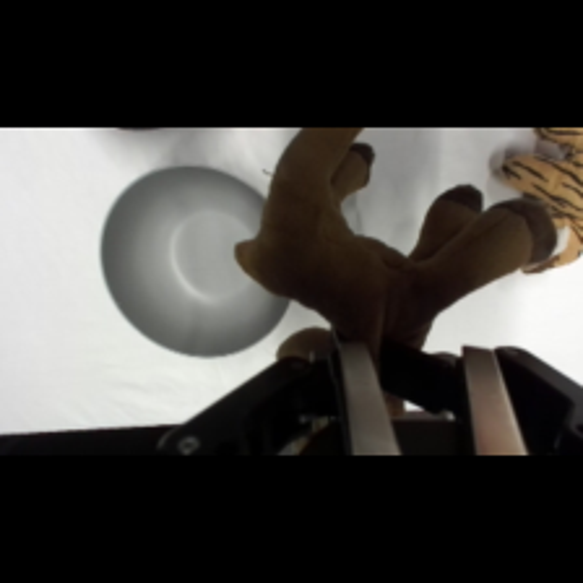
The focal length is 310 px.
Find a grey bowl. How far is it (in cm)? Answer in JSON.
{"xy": [170, 269], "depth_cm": 32.8}
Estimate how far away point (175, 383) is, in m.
0.381
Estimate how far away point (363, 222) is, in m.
0.314
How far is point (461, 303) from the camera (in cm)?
33.3
